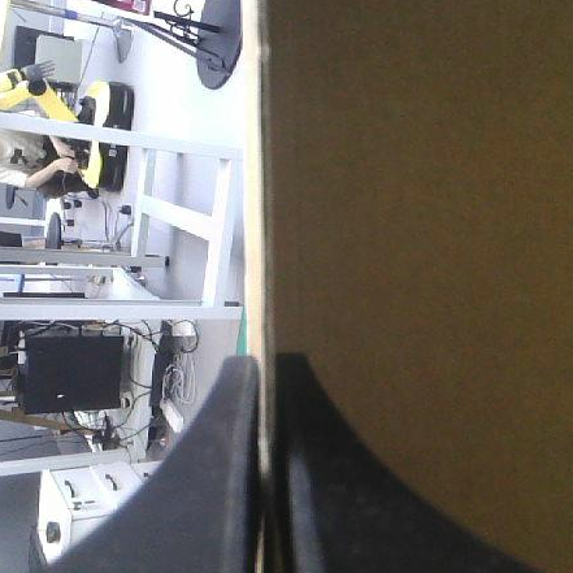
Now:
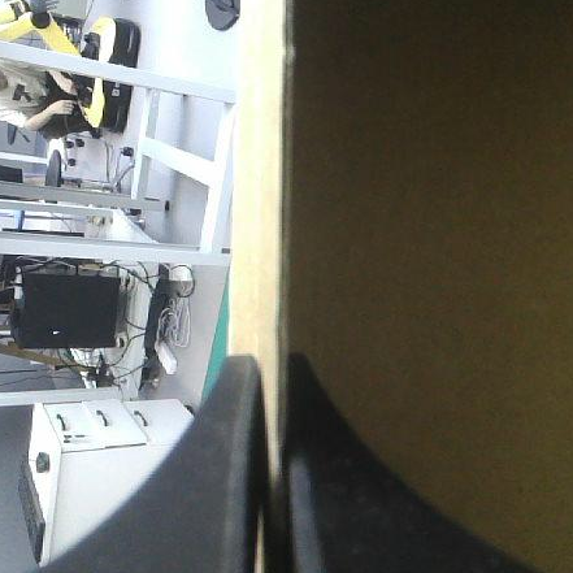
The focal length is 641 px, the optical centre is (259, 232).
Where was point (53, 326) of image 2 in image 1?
[58, 390]
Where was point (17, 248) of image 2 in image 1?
[19, 313]
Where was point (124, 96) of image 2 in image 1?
[120, 156]
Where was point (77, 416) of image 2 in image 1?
[85, 481]
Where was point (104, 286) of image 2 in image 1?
[107, 346]
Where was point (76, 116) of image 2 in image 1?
[73, 176]
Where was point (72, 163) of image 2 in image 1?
[70, 223]
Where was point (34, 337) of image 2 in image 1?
[38, 401]
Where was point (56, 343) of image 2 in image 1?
[61, 407]
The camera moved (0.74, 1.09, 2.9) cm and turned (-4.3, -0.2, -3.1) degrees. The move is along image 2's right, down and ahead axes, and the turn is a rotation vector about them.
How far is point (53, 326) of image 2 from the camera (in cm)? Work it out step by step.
Same point in image 1: (58, 390)
Lens distortion: small
Without the rotation = (58, 390) rotated by (4.3, 0.2, 3.1) degrees = (57, 329)
Disparity in x = 57 - 53 = 4 px, too small to triangulate
Estimated depth ≈ 311.9 cm
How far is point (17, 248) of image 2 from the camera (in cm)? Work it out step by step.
Same point in image 1: (19, 313)
Lens distortion: small
Without the rotation = (19, 313) rotated by (4.3, 0.2, 3.1) degrees = (20, 252)
Disparity in y = 252 - 248 = 4 px, too small to triangulate
Estimated depth ≈ 205.4 cm
